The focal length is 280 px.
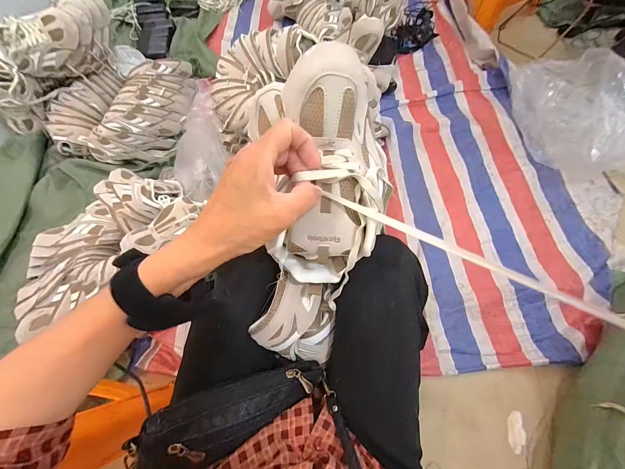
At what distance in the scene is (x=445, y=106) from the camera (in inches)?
41.69

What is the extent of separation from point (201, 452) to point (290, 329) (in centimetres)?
14.7

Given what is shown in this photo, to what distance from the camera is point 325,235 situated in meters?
0.291

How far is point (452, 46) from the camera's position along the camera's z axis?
3.733ft

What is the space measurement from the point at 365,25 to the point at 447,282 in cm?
73.7

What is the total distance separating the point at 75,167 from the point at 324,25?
99.7 cm

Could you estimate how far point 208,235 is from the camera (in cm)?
19.5

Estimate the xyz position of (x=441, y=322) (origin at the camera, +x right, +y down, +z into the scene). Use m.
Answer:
(0.369, 0.252, 0.797)

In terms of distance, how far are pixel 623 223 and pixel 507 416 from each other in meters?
0.816

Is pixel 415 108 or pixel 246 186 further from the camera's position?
pixel 415 108

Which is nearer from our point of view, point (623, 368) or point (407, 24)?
point (623, 368)

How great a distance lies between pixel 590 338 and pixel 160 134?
1.434 meters

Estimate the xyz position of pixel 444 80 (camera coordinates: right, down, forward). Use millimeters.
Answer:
(512, -601, 1083)

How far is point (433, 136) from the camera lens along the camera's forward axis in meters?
1.034

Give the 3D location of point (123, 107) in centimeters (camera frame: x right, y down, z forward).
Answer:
(-60.2, -40.6, 88.8)

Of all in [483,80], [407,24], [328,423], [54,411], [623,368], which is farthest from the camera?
[407,24]

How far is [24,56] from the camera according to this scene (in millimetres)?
787

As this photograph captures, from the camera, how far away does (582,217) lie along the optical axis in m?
0.894

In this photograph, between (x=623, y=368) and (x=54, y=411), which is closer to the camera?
(x=54, y=411)

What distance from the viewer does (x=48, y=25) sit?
0.768 meters

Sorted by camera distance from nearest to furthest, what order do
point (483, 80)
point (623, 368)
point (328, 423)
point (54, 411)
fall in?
point (54, 411), point (328, 423), point (623, 368), point (483, 80)

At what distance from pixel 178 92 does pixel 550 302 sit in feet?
4.537

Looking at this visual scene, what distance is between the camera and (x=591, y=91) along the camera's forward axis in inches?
33.25
